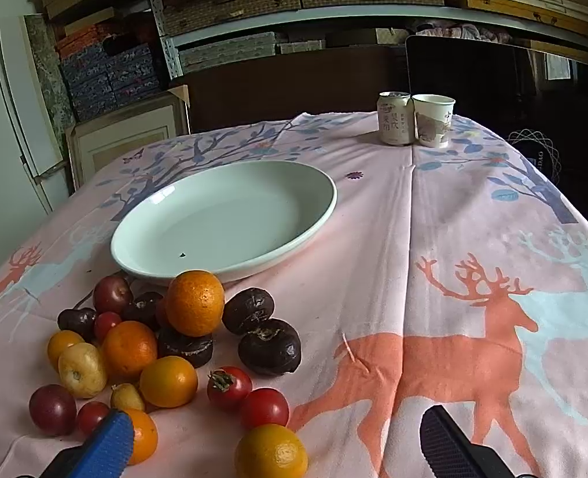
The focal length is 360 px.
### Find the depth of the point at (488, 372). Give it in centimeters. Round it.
20cm

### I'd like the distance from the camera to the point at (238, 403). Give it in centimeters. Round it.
19cm

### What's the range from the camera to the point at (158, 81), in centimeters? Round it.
143cm

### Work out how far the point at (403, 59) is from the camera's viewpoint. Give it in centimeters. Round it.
119cm

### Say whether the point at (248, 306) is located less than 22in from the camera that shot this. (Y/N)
Y

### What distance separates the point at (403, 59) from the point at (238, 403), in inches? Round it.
53in

